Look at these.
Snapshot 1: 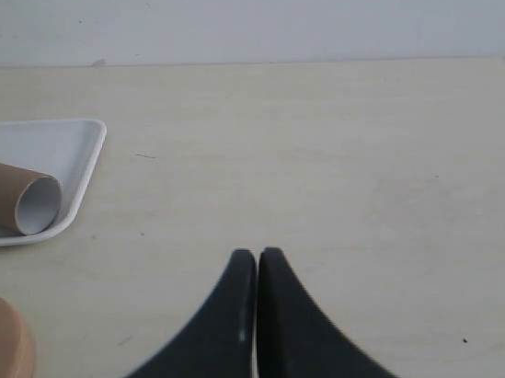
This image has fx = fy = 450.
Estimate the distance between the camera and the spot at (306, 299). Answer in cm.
The distance from the camera to the spot at (306, 299) comes out to 9.2 cm.
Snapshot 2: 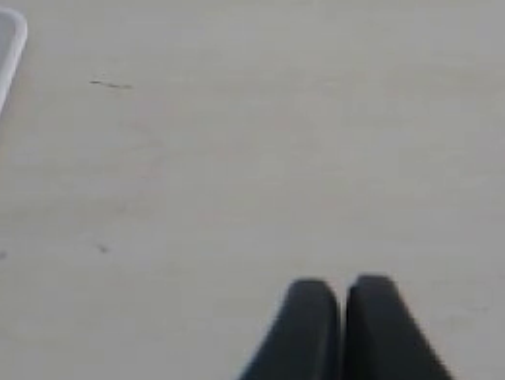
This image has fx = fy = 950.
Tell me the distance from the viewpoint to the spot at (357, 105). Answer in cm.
The estimated depth of the spot at (357, 105) from the camera is 45.2 cm.
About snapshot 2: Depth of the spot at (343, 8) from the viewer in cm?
Looking through the camera, the spot at (343, 8) is about 52.3 cm away.
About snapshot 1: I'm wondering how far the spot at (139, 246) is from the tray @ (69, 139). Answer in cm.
The Euclidean distance from the tray @ (69, 139) to the spot at (139, 246) measures 19.7 cm.
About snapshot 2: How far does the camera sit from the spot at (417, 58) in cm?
Measured from the camera, the spot at (417, 58) is 47.8 cm away.
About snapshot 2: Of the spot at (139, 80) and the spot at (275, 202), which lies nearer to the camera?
Between the spot at (139, 80) and the spot at (275, 202), the lens is nearest to the spot at (275, 202).
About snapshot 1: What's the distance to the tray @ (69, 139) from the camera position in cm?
The tray @ (69, 139) appears at a camera distance of 50.2 cm.
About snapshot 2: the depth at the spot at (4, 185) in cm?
The distance between the lens and the spot at (4, 185) is 43.1 cm.
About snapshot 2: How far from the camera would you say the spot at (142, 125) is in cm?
Seen from the camera, the spot at (142, 125) lies at a depth of 45.6 cm.
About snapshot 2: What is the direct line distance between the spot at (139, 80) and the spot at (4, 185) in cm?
A straight line from the spot at (139, 80) to the spot at (4, 185) would be 9.0 cm long.
